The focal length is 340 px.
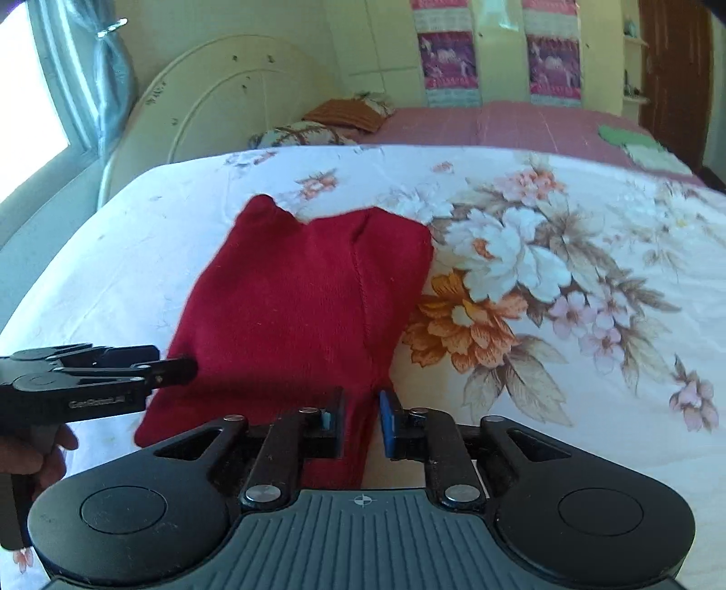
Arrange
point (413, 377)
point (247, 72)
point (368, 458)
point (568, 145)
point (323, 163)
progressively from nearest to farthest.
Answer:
point (368, 458) → point (413, 377) → point (323, 163) → point (568, 145) → point (247, 72)

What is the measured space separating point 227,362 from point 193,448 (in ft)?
0.350

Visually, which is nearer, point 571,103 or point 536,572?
point 536,572

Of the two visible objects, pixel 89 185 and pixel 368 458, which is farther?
pixel 89 185

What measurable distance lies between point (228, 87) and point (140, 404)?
55.99 inches

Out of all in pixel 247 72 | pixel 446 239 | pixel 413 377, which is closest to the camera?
pixel 413 377

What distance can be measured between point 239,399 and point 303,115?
1.838 m

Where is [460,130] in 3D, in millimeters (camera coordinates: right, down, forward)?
(433, -821, 1305)

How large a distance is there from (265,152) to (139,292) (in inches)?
13.28

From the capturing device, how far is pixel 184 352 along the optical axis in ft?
0.659

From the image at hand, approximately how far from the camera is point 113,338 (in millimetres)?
288

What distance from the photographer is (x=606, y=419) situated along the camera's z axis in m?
0.149

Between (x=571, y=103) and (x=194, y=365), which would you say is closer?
(x=194, y=365)

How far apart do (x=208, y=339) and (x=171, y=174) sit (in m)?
0.567

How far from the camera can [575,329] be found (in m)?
0.196

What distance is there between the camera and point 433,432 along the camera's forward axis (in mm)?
83

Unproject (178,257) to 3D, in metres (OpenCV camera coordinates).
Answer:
(-0.224, -0.069, 0.363)

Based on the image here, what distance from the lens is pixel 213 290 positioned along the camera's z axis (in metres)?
0.228

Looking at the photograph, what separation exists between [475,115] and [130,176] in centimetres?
157.0

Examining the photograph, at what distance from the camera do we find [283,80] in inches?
54.39

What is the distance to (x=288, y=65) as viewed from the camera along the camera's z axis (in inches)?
54.60

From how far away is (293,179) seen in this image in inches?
17.32

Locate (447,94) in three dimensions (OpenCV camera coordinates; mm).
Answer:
(577, -1515, 1916)
